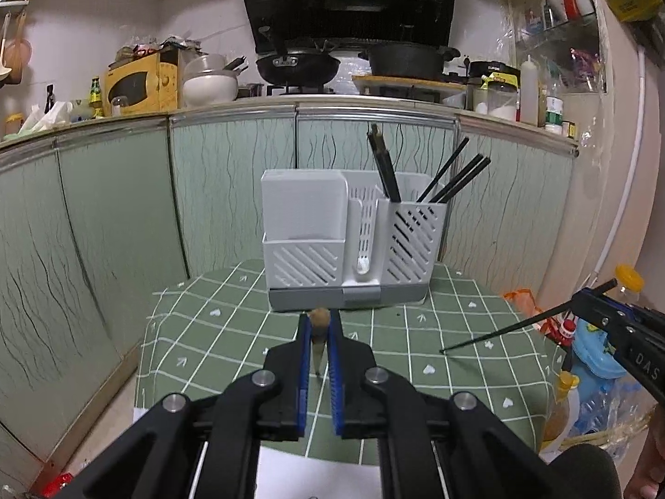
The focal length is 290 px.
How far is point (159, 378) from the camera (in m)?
0.273
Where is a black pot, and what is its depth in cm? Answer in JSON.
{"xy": [391, 59], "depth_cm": 80.0}
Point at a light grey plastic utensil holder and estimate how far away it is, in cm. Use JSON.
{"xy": [370, 256], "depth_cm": 37.1}
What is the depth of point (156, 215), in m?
0.835
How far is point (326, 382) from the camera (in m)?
0.290
